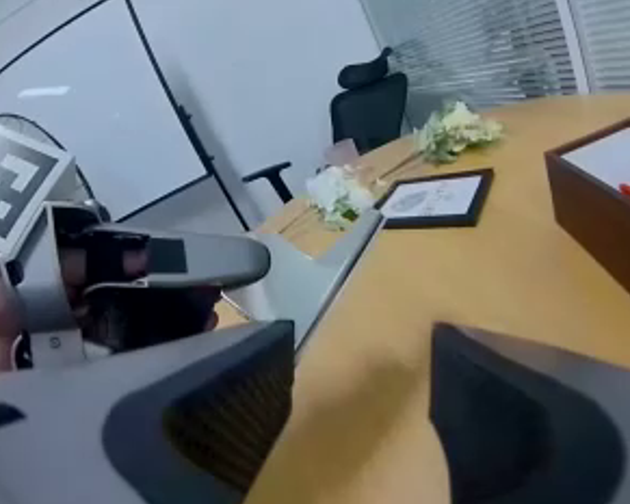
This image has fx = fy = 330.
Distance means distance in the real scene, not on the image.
Measured point to point, the point at (490, 156) and the point at (315, 150) are 126 cm apart.
Looking at the point at (317, 262) and the point at (315, 150), what sits nearer the lens is the point at (317, 262).
Comparing how far the point at (401, 48) and the point at (386, 396) are from the camera, the nearer is the point at (386, 396).
The direct distance between the point at (310, 128) and the point at (224, 252) works out to 159 cm.
